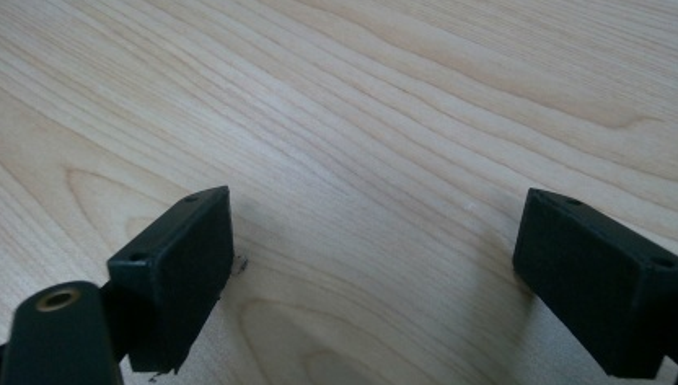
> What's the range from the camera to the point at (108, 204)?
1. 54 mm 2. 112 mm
2
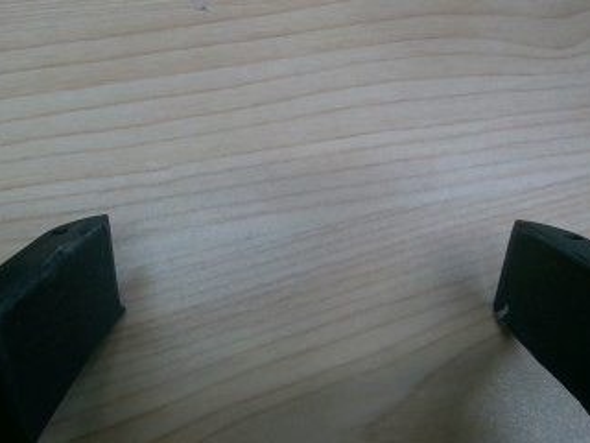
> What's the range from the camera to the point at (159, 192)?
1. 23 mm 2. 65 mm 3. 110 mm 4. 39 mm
3
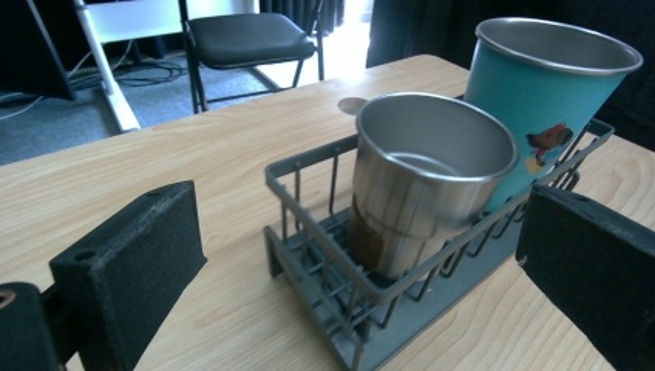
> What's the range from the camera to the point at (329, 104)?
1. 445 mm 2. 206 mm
1
